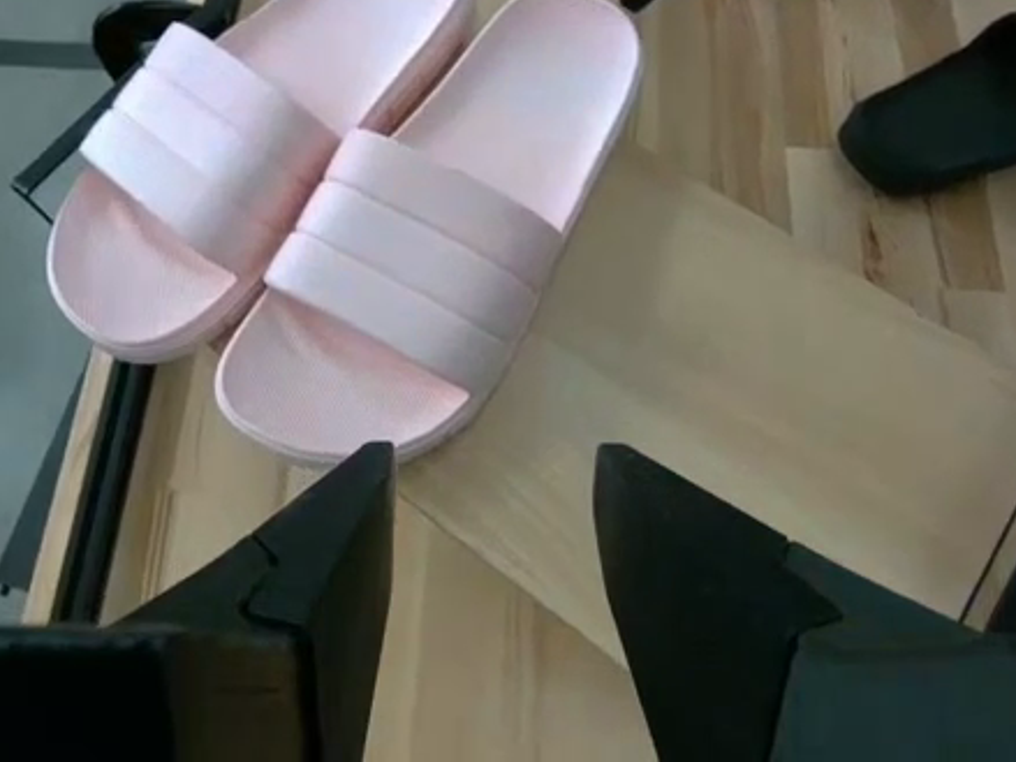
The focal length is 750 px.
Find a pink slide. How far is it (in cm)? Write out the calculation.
Location: (376, 341)
Edge pixels: (329, 167), (544, 281)
Span in pixels = √((544 - 329)² + (281 - 167)²) = 243 px
True span ≈ 9.2 cm
Depth = focal length · true span / span in pixels = 750 · 9.2 / 243 = 28.4 cm
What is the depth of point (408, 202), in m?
0.27
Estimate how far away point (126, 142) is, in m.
0.30
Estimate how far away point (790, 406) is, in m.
0.30
